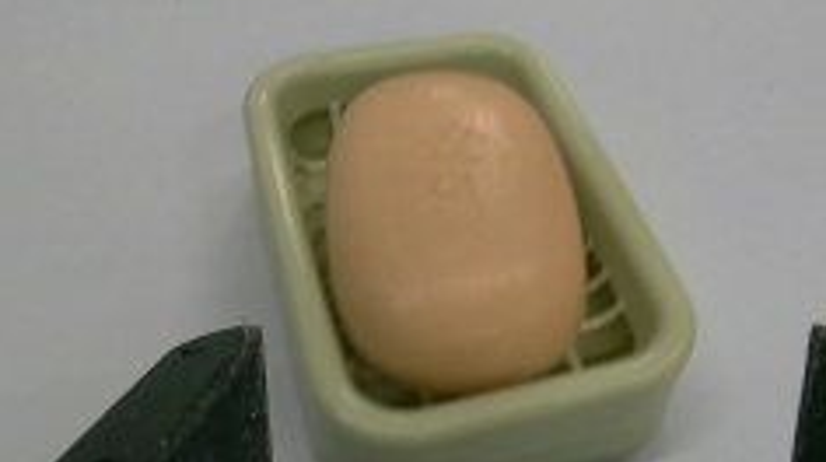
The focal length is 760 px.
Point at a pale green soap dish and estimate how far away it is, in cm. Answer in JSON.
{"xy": [418, 453], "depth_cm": 15.0}
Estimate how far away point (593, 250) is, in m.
0.188
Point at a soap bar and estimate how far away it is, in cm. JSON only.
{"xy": [453, 215], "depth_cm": 16.2}
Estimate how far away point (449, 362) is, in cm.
15.6
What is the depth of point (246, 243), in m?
0.212
